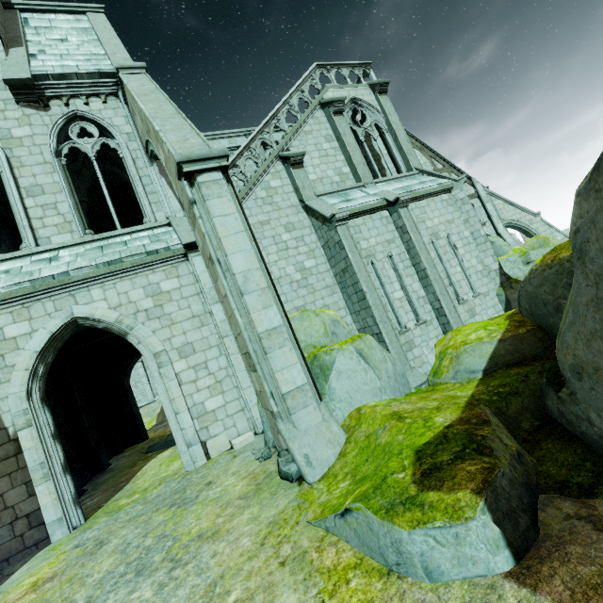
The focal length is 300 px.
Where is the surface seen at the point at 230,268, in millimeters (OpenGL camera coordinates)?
(-1241, 584, -5262)

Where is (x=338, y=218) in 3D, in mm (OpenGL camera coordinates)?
(1342, 3008, -10875)

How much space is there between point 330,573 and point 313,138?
14704mm

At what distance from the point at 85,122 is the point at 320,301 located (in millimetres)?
9996

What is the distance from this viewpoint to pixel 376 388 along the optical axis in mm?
5867

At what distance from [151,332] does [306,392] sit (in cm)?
535

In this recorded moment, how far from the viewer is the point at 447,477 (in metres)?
2.70

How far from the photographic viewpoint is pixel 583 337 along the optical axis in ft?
9.84

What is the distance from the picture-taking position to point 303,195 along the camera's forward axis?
1226 centimetres

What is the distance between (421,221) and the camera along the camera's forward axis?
43.5 ft

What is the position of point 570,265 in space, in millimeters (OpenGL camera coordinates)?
(3868, 522, -4336)

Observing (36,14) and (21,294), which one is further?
(36,14)

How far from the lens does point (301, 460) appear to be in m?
4.62

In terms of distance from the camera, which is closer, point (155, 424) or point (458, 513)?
point (458, 513)

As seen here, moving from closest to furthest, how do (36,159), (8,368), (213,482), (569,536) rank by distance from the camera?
(569,536) < (213,482) < (8,368) < (36,159)

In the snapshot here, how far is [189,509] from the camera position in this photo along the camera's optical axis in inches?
216

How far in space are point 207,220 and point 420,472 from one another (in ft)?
16.0

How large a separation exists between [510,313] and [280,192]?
30.1 ft

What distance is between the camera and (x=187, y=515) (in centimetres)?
525

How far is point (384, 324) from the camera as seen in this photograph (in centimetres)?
1076

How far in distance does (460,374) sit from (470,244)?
32.9 feet

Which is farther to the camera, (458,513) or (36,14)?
(36,14)

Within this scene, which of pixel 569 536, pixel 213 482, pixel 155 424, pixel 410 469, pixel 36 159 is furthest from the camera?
pixel 155 424
